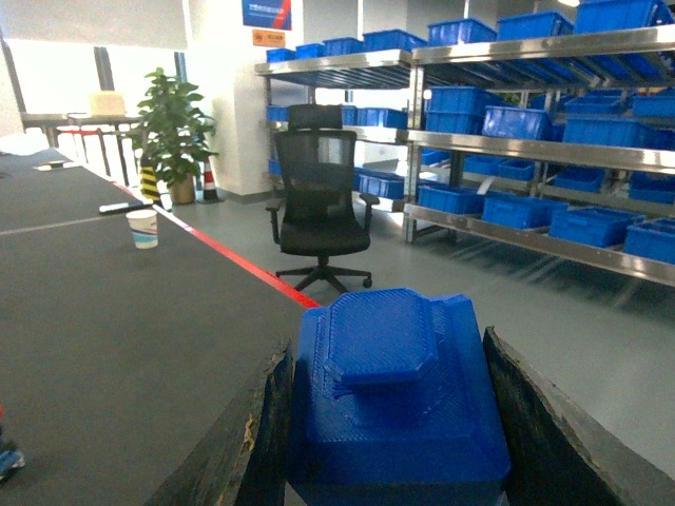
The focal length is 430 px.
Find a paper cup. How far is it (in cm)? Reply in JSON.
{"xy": [141, 220], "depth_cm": 107.1}
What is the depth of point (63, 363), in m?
0.63
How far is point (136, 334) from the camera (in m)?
0.71
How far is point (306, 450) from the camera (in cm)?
8.1
